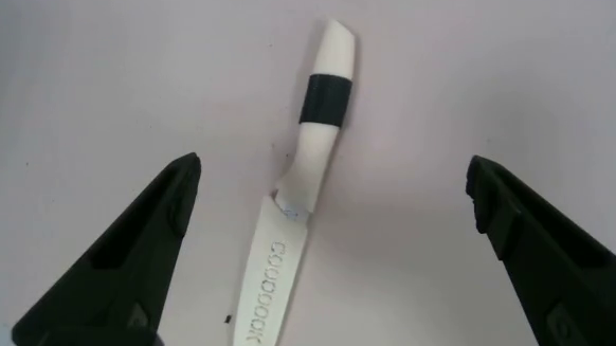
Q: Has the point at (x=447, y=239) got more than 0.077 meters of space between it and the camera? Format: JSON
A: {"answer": true}
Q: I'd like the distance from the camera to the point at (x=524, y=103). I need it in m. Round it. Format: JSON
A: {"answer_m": 0.17}
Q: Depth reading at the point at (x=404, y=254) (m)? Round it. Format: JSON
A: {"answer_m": 0.18}
